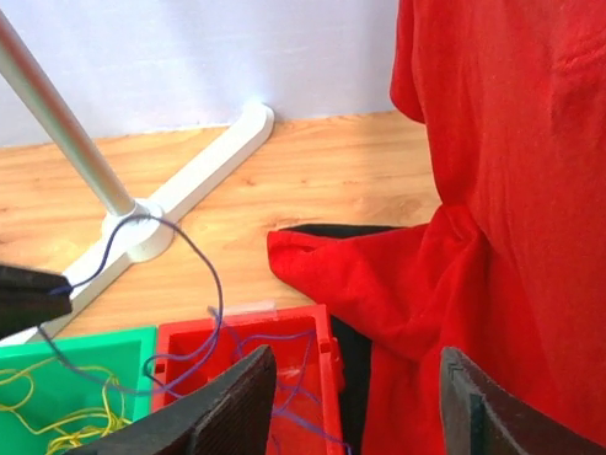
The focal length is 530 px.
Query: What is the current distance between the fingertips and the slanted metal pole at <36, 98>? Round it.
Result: About 35 cm.
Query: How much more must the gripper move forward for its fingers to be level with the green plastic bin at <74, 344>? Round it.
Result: About 13 cm.
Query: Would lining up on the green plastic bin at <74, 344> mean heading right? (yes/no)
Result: No.
